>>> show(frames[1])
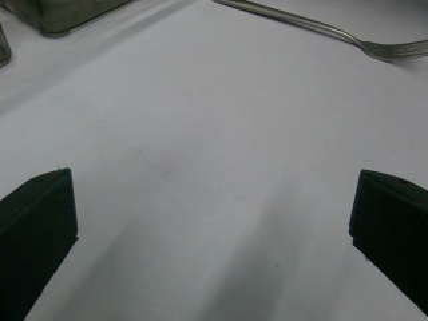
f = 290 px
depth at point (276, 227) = 14cm
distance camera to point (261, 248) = 13cm
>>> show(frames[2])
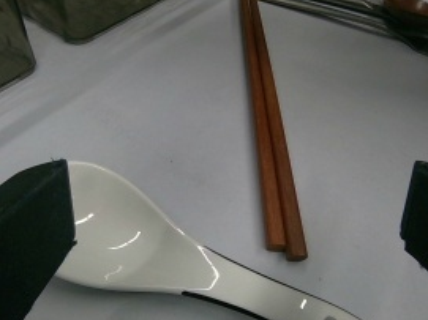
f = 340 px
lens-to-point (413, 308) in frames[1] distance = 13cm
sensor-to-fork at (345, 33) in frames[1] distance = 25cm
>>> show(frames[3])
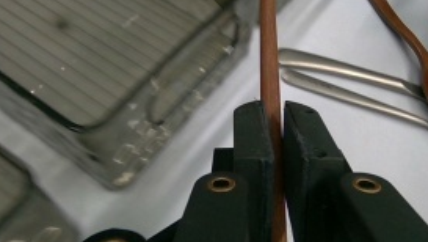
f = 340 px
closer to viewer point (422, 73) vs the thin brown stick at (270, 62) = The thin brown stick at (270, 62)
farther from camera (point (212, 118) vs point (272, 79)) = Point (212, 118)
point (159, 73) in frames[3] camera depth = 16cm
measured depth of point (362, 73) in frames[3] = 26cm
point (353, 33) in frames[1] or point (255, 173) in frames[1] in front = Point (255, 173) in frames[1]
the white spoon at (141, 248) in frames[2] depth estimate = 13cm
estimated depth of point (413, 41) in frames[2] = 25cm
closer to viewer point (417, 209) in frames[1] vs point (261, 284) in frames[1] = Point (417, 209) in frames[1]
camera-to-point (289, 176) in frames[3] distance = 9cm
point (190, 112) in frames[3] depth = 23cm
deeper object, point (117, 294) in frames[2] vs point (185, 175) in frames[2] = Point (185, 175) in frames[2]
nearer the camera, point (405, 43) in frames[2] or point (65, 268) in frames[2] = Point (65, 268) in frames[2]
